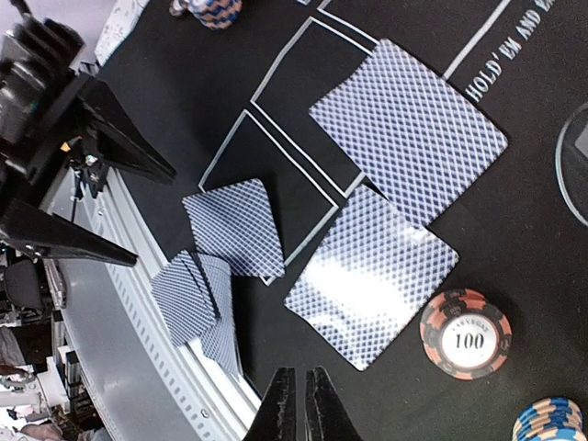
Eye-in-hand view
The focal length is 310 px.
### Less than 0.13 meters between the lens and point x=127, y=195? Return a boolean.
False

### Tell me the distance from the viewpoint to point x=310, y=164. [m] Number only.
0.177

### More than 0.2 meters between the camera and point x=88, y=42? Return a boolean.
True

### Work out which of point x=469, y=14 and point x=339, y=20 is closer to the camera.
point x=469, y=14

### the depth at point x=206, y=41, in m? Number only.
0.230

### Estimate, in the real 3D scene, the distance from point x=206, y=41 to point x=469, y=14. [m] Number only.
0.204

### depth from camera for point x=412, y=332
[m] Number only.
0.146

